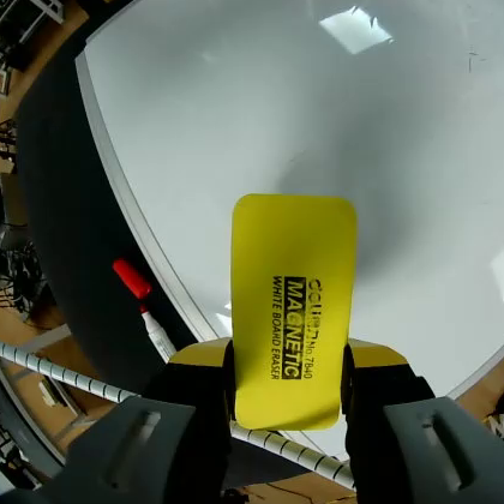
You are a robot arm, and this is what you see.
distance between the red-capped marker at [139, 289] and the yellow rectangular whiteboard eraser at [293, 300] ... 15.5 centimeters
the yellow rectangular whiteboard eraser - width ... 4.4 centimeters
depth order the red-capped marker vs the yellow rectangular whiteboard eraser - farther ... the red-capped marker
